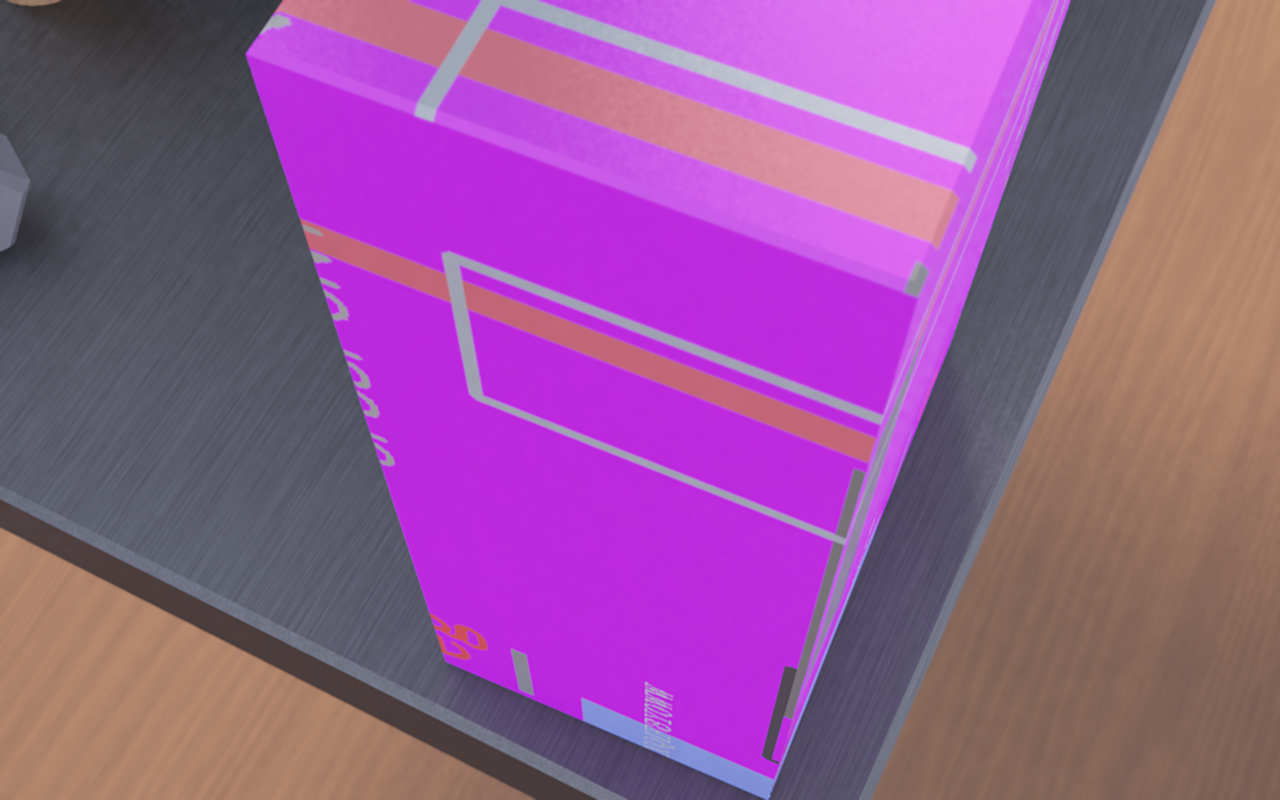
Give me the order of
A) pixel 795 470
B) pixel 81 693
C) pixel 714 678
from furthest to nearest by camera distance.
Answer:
pixel 81 693
pixel 714 678
pixel 795 470

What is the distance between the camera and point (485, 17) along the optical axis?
145 millimetres

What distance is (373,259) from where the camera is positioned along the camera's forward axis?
169 millimetres

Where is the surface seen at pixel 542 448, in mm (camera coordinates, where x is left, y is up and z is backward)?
(12, -6, -193)

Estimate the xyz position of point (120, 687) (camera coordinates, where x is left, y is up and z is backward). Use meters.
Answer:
(0.396, -0.219, -1.230)

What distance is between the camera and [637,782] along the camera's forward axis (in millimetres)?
287

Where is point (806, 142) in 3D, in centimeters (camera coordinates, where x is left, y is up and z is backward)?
(-1.4, 2.2, -13.9)

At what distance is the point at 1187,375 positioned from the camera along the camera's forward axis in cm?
135.7

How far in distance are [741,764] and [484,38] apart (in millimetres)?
162

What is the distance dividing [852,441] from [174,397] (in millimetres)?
199

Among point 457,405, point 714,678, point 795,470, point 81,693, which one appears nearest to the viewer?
point 795,470

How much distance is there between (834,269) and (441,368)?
64mm

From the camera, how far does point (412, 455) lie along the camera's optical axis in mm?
213

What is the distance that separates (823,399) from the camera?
0.154m

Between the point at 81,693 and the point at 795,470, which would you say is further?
the point at 81,693

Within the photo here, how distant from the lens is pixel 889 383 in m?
0.146

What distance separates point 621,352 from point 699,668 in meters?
0.088

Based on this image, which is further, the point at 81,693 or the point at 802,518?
the point at 81,693

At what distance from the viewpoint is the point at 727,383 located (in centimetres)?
15.9

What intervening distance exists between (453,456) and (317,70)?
7.4 cm

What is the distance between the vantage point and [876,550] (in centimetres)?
30.7

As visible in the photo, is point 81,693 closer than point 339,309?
No

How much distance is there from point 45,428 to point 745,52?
8.64 inches
